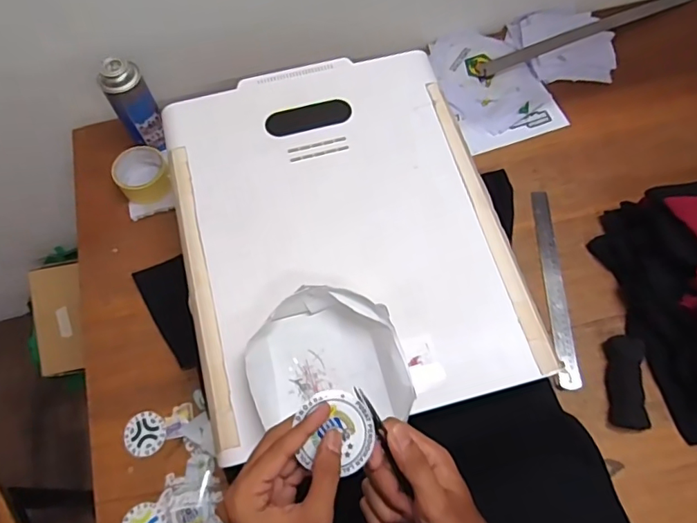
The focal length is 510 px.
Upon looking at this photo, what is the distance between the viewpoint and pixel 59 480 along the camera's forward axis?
1445 mm

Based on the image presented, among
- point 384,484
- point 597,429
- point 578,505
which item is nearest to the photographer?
point 384,484

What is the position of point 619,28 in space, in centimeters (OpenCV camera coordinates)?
(51.8, -44.5, 98.2)

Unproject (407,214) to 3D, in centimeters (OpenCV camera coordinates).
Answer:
(7.7, -6.2, 66.4)

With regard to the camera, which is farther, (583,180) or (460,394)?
(583,180)

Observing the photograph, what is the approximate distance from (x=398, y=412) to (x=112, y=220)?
1.959ft

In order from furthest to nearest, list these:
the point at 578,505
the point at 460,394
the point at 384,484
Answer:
the point at 578,505 → the point at 460,394 → the point at 384,484

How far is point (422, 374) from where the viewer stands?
57.4 cm

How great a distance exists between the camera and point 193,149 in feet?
2.29

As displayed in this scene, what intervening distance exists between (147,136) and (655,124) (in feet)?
2.98

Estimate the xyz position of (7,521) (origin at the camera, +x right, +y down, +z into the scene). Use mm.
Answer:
(-613, 467, 903)

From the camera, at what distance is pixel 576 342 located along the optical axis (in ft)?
2.52

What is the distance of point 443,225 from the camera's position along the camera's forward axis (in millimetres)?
655

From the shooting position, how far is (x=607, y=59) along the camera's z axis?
3.142 ft

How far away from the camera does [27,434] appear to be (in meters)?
1.52

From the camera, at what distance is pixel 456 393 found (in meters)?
0.57

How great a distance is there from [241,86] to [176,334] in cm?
38.1

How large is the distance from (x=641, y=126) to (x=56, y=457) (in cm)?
168.7

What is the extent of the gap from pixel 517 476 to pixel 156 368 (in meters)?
0.52

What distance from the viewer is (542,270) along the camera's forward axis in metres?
0.81

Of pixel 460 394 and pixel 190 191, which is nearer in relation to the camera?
pixel 460 394

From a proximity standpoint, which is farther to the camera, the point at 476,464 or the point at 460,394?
the point at 476,464

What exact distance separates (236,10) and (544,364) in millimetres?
674
